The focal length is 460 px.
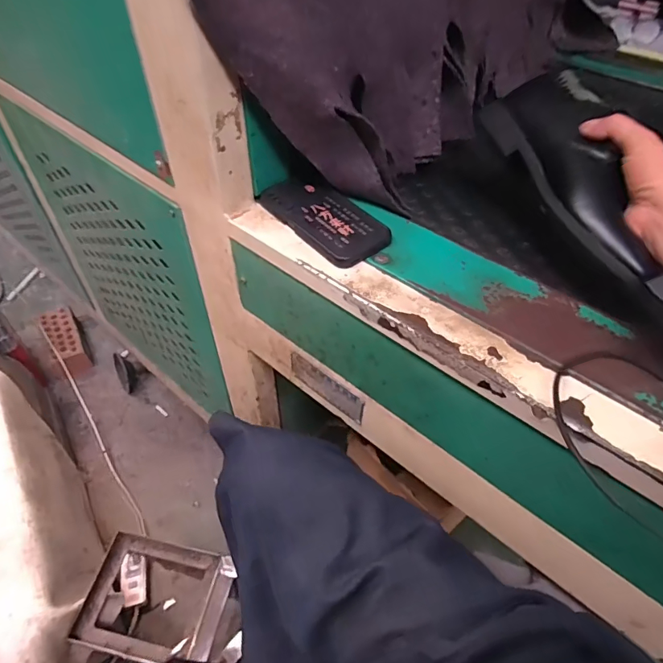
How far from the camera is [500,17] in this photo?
0.740 m

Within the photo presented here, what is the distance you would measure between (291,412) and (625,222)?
0.802 meters

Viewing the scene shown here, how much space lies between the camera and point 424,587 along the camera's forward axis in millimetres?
438

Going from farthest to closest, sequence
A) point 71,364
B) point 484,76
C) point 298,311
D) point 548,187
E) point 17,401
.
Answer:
1. point 71,364
2. point 17,401
3. point 484,76
4. point 298,311
5. point 548,187

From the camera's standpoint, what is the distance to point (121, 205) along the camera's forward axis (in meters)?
0.758

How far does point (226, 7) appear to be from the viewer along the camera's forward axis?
397 mm

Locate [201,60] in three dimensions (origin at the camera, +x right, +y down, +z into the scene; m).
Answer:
(-0.121, -0.252, 0.426)

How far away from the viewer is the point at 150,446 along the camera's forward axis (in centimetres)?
135.4

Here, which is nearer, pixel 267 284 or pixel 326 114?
pixel 326 114

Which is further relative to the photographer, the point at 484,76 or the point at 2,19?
the point at 484,76

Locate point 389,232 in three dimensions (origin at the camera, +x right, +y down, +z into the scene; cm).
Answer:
(6.5, -11.2, 52.0)

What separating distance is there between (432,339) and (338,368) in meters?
0.174

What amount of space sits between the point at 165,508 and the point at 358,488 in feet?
2.982

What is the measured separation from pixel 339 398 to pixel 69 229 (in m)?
0.808

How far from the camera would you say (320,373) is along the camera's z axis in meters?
0.619

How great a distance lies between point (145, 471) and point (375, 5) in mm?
1242

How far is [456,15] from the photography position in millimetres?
659

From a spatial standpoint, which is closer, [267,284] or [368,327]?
[368,327]

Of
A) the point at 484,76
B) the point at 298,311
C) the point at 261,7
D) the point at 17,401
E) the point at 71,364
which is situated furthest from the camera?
the point at 71,364

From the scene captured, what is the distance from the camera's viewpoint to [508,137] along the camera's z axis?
500 millimetres

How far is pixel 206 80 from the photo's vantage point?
17.29 inches

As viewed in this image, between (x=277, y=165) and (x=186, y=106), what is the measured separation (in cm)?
13.1

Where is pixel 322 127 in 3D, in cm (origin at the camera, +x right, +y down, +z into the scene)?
(-1.0, -21.8, 48.8)
